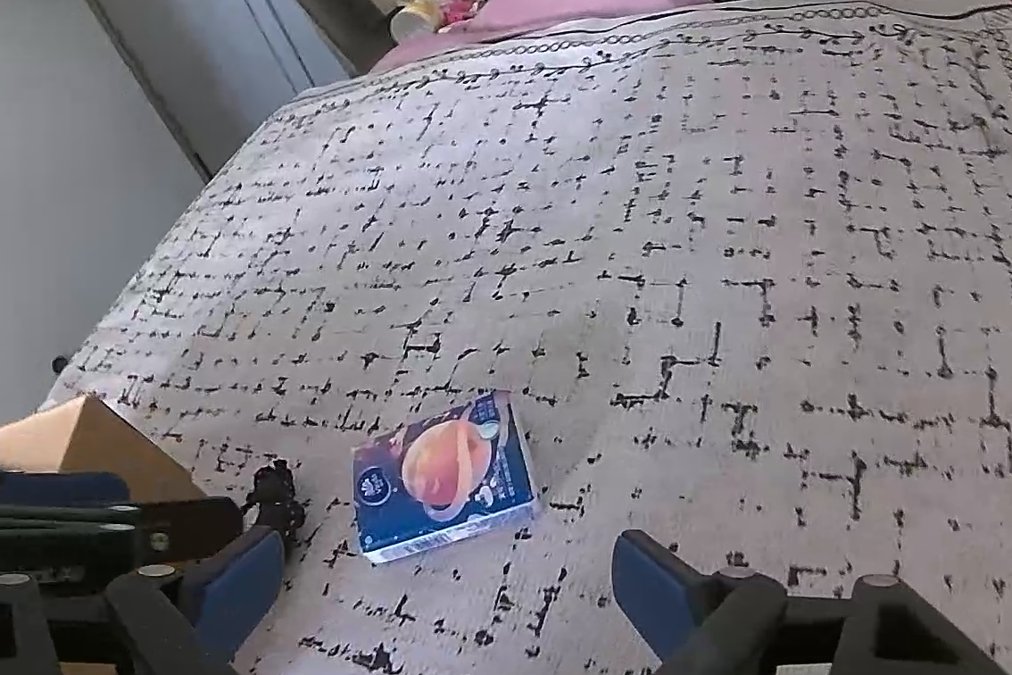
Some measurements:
From the camera's view, to reach the blue tissue pack at column 444, row 479, which way must the cardboard box at column 82, row 435 travel horizontally?
A. left
B. right
Answer:
B
Is the blue tissue pack at column 444, row 479 narrow enough to fit between fingers that open to 99 mm?
A. Yes
B. No
Answer:
A
